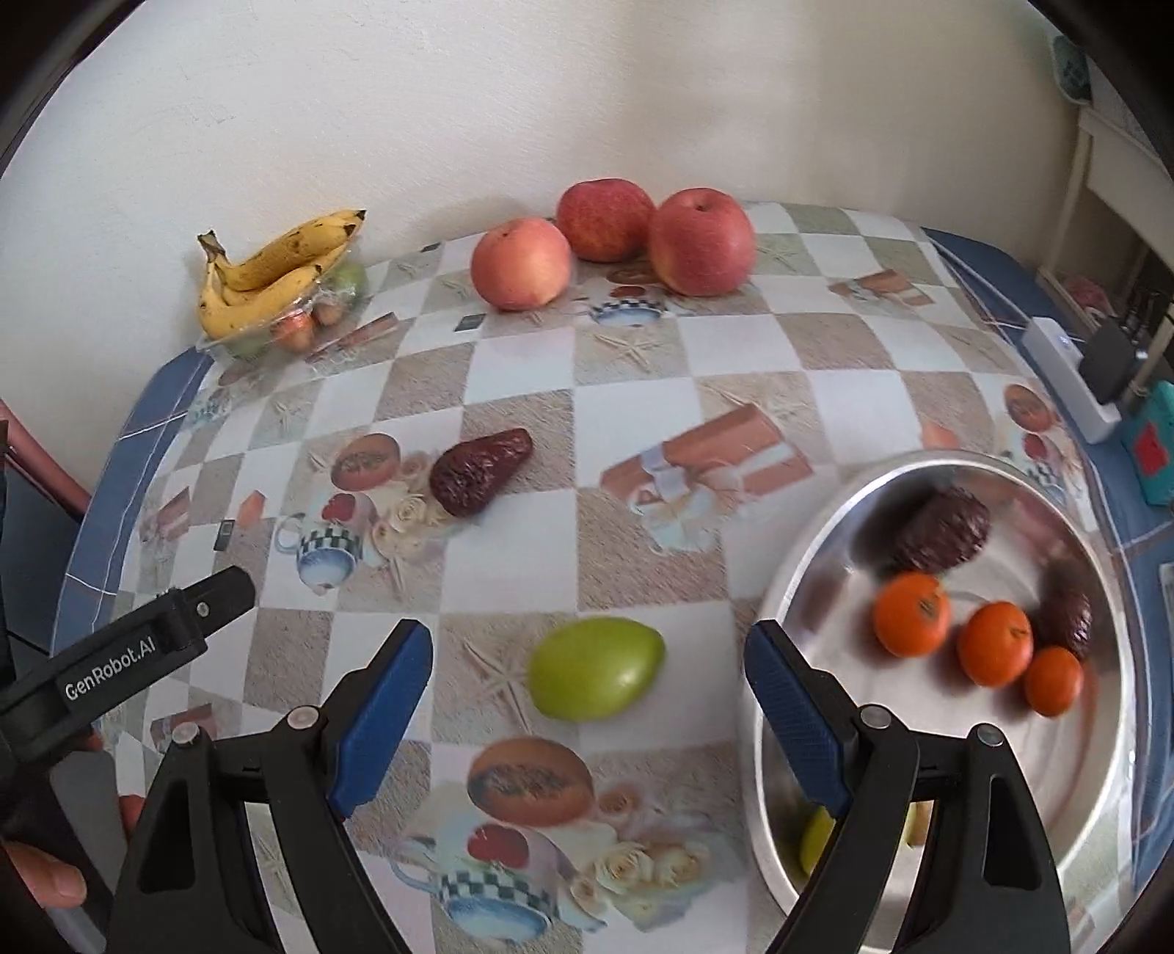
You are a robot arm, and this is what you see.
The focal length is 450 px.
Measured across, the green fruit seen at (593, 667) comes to 4.7 centimetres.
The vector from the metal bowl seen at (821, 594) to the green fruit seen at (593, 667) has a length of 10.0 centimetres.
